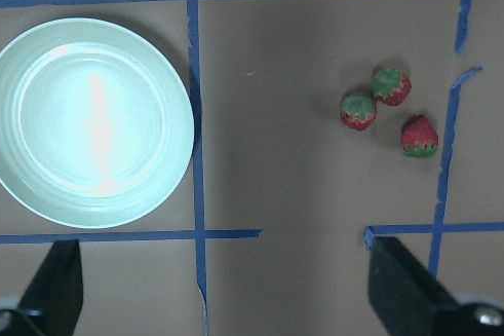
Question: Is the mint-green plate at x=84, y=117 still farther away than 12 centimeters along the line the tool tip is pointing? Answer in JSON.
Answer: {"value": true}

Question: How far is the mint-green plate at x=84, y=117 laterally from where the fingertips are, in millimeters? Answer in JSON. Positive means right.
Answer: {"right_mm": -118}

